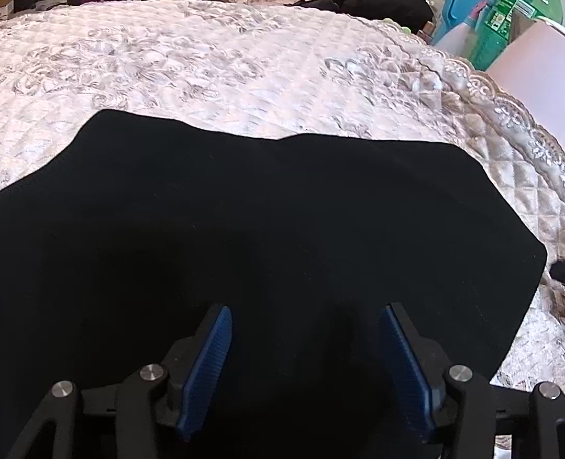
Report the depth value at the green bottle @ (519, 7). 26.8 cm
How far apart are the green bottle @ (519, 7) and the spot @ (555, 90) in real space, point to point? 16.1 cm
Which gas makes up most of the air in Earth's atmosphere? Nitrogen makes up most of Earth's atmosphere.
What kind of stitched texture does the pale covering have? It has a quilted texture with raised, puffy stitching.
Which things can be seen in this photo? A black cloth, a white quilted cover, a green bottle, a pale pinkish object and two gripper fingers with blue pads are in view.
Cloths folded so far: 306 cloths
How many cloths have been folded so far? So far, 306 cloths have been folded.
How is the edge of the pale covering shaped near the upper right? It is scalloped, with a row of small rounded curves.
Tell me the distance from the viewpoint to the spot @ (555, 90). 22.9 cm
